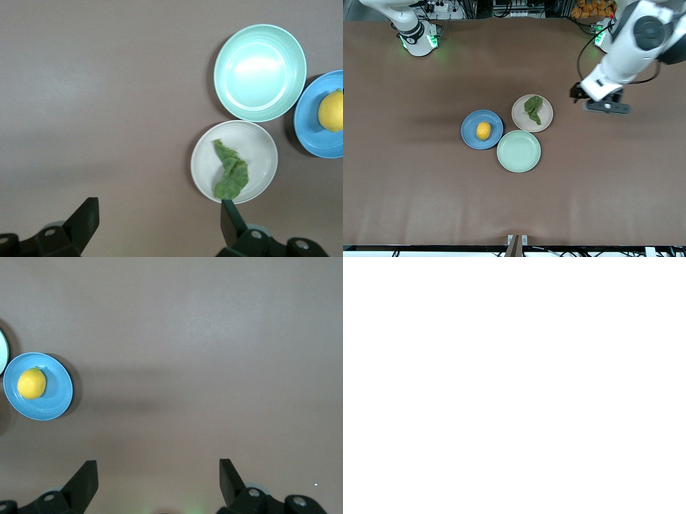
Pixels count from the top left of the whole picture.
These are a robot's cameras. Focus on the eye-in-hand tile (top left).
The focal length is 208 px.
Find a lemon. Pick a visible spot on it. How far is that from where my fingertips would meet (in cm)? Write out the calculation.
Where the fingertips would meet: pixel (160, 209), depth ≈ 16.4 cm
Lemon: pixel (331, 109), depth ≈ 43.0 cm
Forward = object depth − fingertip depth = 43.0 − 16.4 = 26.6 cm
Right of the fingertips ≈ 34.0 cm
Down from the fingertips ≈ -10.7 cm
Straight-line distance = √(forward² + right² + down²) = √(26.6² + 34.0² + (-10.7)²) = 44.5 cm
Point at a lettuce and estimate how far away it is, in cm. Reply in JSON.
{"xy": [230, 172], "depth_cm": 47.5}
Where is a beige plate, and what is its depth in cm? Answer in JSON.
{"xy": [260, 145], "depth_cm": 47.7}
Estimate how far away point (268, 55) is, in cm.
44.5
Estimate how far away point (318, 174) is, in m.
0.510
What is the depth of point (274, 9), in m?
0.433
